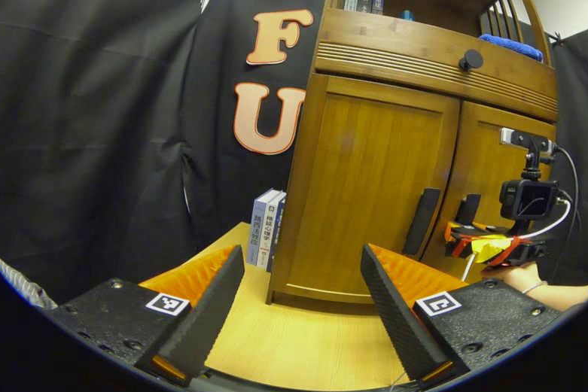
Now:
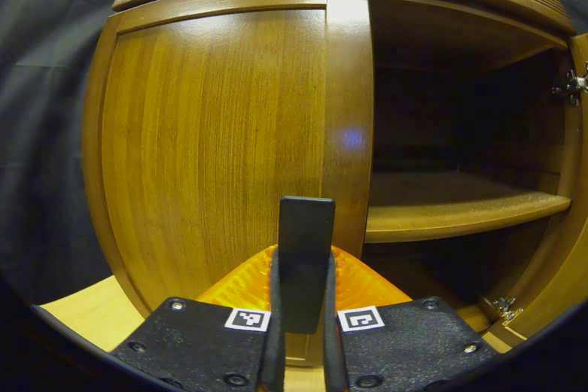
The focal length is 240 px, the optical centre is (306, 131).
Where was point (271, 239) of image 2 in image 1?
[402, 208]
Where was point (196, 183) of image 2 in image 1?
[377, 182]
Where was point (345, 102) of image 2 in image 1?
[442, 156]
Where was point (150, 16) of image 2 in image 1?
[355, 91]
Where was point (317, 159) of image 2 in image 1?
[428, 176]
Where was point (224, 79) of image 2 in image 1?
[399, 139]
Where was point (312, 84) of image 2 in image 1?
[432, 147]
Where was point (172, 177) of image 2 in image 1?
[365, 179]
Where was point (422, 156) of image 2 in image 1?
hidden
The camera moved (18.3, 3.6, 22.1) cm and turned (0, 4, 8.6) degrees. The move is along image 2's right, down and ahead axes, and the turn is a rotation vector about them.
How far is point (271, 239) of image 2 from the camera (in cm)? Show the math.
Match in image 1: (402, 208)
Lens distortion: too large to triangulate
Estimated depth ≈ 15.4 cm
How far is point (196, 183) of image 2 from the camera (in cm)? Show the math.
Match in image 1: (377, 182)
Lens distortion: too large to triangulate
Estimated depth ≈ 15.8 cm
